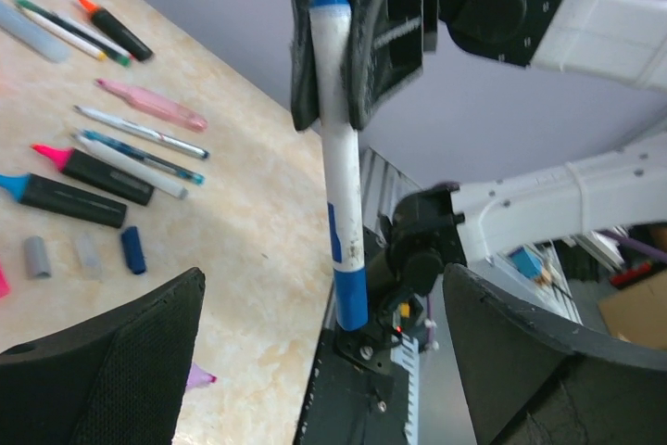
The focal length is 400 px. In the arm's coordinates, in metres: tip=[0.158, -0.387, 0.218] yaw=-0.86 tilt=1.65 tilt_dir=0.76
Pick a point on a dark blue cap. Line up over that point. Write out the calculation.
Dark blue cap: pixel (130, 236)
Going straight down, the gripper lands at: (153, 431)
Error right in the image ≈ -0.066 m
Error up in the image ≈ 0.135 m
Image right, in the arm's axes = (cos(yaw), sin(yaw)) = (cos(-0.86), sin(-0.86)) = (0.652, -0.758)
Image up, in the arm's axes = (-sin(yaw), cos(yaw)) = (0.758, 0.652)
Move = error right × image right + error up × image up = -0.066 × (0.652, -0.758) + 0.135 × (0.758, 0.652) = (0.059, 0.138) m
Goal = tip + move = (0.158, -0.387) + (0.059, 0.138) = (0.217, -0.249) m
Length of the move = √(0.059² + 0.138²) = 0.150 m
Lined up to begin with (within 0.02 m)? 0.150 ≥ 0.02, so no
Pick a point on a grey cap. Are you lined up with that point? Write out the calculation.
Grey cap: pixel (37, 260)
Going straight down, the gripper lands at: (153, 431)
Error right in the image ≈ -0.114 m
Error up in the image ≈ 0.087 m
Image right, in the arm's axes = (cos(yaw), sin(yaw)) = (cos(-0.86), sin(-0.86)) = (0.652, -0.758)
Image up, in the arm's axes = (-sin(yaw), cos(yaw)) = (0.758, 0.652)
Move = error right × image right + error up × image up = -0.114 × (0.652, -0.758) + 0.087 × (0.758, 0.652) = (-0.008, 0.143) m
Goal = tip + move = (0.158, -0.387) + (-0.008, 0.143) = (0.150, -0.244) m
Length of the move = √((-0.008)² + 0.143²) = 0.143 m
Lined up (within 0.02 m)? 0.143 ≥ 0.02, so no
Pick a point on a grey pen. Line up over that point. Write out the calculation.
Grey pen: pixel (113, 120)
Going straight down, the gripper lands at: (153, 431)
Error right in the image ≈ -0.126 m
Error up in the image ≈ 0.259 m
Image right, in the arm's axes = (cos(yaw), sin(yaw)) = (cos(-0.86), sin(-0.86)) = (0.652, -0.758)
Image up, in the arm's axes = (-sin(yaw), cos(yaw)) = (0.758, 0.652)
Move = error right × image right + error up × image up = -0.126 × (0.652, -0.758) + 0.259 × (0.758, 0.652) = (0.114, 0.264) m
Goal = tip + move = (0.158, -0.387) + (0.114, 0.264) = (0.272, -0.123) m
Length of the move = √(0.114² + 0.264²) = 0.288 m
Lined up to begin with (within 0.02 m)? 0.288 ≥ 0.02, so no
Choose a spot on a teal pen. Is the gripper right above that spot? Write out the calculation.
Teal pen: pixel (121, 147)
Going straight down, the gripper lands at: (153, 431)
Error right in the image ≈ -0.106 m
Error up in the image ≈ 0.229 m
Image right, in the arm's axes = (cos(yaw), sin(yaw)) = (cos(-0.86), sin(-0.86)) = (0.652, -0.758)
Image up, in the arm's axes = (-sin(yaw), cos(yaw)) = (0.758, 0.652)
Move = error right × image right + error up × image up = -0.106 × (0.652, -0.758) + 0.229 × (0.758, 0.652) = (0.104, 0.230) m
Goal = tip + move = (0.158, -0.387) + (0.104, 0.230) = (0.262, -0.157) m
Length of the move = √(0.104² + 0.230²) = 0.252 m
Lined up (within 0.02 m)? 0.252 ≥ 0.02, so no
